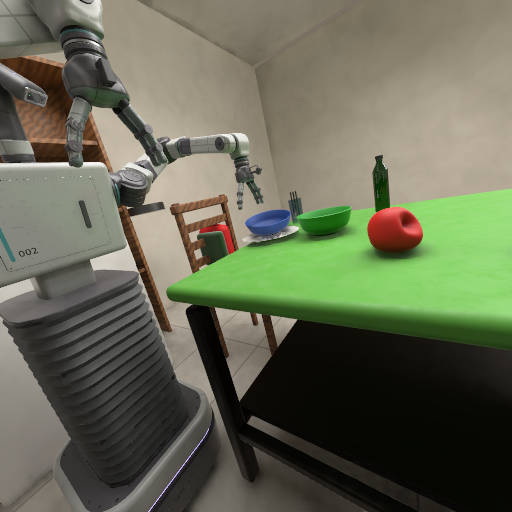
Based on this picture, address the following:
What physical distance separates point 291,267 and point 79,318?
570mm

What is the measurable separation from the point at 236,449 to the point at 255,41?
488.2 centimetres

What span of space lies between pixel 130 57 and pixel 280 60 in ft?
8.925

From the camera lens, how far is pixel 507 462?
508mm

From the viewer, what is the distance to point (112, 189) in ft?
2.313

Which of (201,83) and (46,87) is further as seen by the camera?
(201,83)

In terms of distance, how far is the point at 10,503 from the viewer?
937 mm

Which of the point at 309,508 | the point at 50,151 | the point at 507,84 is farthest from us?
the point at 507,84

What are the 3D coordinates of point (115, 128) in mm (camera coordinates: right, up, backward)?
(-1351, 1226, -2162)

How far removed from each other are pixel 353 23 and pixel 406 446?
15.720 ft

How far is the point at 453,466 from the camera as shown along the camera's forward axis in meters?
0.522

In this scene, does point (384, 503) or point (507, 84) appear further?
point (507, 84)

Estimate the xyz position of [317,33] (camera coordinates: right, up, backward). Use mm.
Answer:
(960, 3472, -3507)

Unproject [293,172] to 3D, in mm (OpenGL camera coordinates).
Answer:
(744, 1656, -4456)

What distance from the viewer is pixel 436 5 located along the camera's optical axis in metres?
2.782

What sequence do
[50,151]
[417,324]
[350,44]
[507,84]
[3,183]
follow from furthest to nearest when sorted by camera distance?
[350,44], [507,84], [50,151], [3,183], [417,324]

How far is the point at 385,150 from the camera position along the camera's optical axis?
3546mm

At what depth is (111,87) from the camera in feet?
1.217

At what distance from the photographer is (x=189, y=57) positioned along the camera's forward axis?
2.917m

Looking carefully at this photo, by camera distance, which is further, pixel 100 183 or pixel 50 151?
pixel 50 151

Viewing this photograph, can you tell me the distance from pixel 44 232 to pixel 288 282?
0.637 metres

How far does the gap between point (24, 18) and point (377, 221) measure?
0.698 m

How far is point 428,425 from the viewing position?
2.008 feet
